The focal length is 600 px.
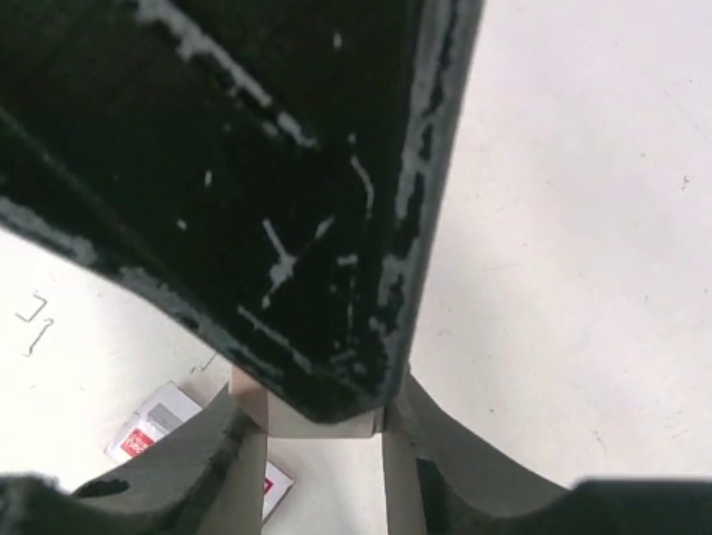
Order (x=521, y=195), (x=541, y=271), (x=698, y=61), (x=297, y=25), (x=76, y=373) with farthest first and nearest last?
(x=698, y=61)
(x=521, y=195)
(x=541, y=271)
(x=76, y=373)
(x=297, y=25)

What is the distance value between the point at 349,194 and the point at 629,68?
412 millimetres

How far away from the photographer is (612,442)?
0.27 m

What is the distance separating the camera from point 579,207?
340 millimetres

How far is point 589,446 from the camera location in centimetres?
27.1

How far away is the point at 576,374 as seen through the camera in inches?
11.35

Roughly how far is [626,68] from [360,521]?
0.43 m

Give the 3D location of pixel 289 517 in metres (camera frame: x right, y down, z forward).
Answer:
(-0.006, 0.023, 0.054)

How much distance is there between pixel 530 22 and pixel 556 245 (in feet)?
0.58

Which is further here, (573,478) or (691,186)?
(691,186)

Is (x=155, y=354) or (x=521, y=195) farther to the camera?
(x=521, y=195)

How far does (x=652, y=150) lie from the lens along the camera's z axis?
0.37m

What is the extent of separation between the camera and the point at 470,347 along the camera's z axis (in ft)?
0.95

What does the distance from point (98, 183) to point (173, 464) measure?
1.67 inches

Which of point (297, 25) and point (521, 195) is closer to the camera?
point (297, 25)

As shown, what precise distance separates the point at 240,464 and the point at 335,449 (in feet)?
0.57

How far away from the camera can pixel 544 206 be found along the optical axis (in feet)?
1.11

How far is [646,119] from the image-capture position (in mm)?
381

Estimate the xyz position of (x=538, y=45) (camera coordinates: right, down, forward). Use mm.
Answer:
(119, -144, 405)

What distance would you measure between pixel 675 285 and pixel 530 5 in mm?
221

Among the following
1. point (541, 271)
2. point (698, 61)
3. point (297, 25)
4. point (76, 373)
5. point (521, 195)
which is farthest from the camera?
point (698, 61)

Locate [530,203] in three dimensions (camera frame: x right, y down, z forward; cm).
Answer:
(9.6, -3.5, 33.7)

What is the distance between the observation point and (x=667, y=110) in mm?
388
